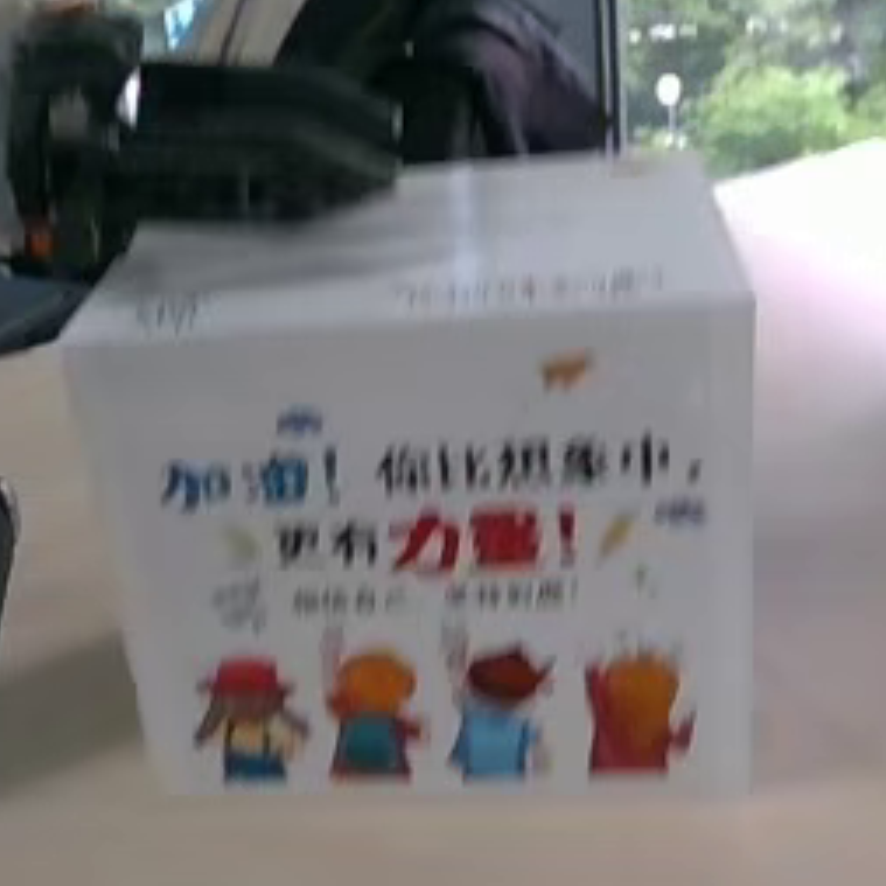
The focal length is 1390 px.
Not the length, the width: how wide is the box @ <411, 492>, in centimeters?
16 cm
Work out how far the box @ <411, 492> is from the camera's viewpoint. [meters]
0.33 m
